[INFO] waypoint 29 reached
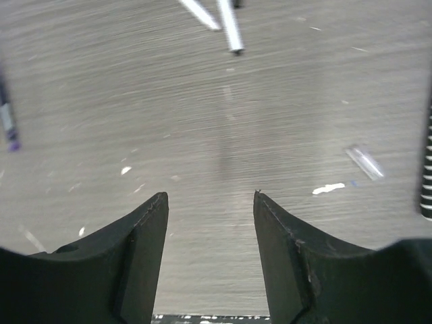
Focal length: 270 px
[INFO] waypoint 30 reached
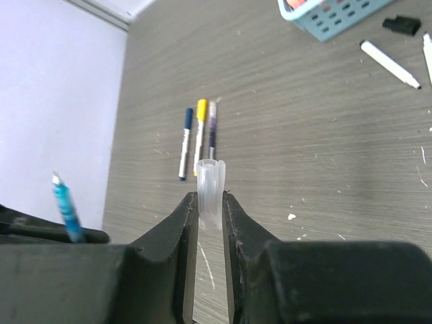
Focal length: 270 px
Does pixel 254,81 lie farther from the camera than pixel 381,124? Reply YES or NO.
YES
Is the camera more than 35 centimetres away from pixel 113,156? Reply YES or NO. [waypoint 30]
YES
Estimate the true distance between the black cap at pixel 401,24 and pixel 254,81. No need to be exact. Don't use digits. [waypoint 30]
nineteen centimetres
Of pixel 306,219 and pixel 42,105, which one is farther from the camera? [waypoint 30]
pixel 42,105
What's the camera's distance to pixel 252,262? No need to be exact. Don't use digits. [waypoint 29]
thirty-one centimetres
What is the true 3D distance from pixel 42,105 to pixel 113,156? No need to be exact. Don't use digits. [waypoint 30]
twenty-two centimetres
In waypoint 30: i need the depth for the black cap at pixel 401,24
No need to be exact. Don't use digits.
twenty-seven centimetres
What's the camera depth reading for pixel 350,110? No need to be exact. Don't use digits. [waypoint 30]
thirty centimetres
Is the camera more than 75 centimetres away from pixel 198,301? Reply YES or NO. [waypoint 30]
NO
